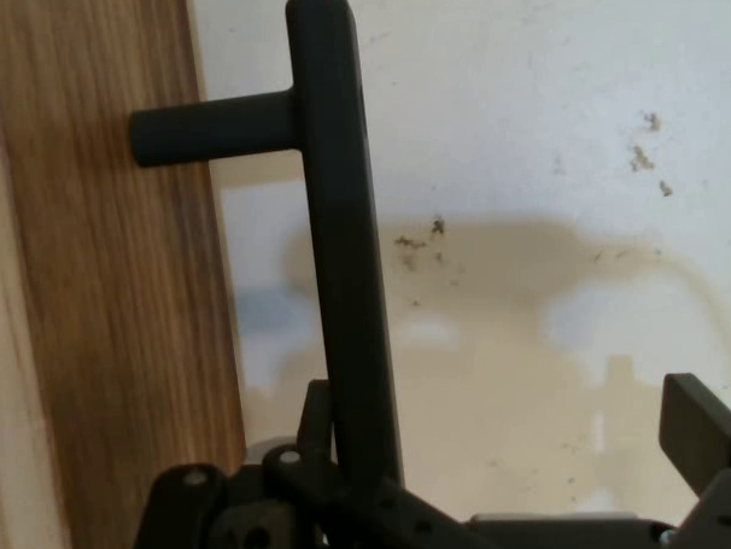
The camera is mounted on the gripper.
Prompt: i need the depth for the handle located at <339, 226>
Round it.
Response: 15 centimetres.

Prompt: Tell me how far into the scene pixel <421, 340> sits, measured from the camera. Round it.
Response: 24 centimetres.

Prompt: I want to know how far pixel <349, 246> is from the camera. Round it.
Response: 15 centimetres.

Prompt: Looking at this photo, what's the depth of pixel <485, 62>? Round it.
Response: 22 centimetres.

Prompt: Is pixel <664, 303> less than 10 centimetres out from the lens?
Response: No.

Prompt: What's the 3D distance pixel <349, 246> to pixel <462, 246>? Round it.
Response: 9 centimetres.

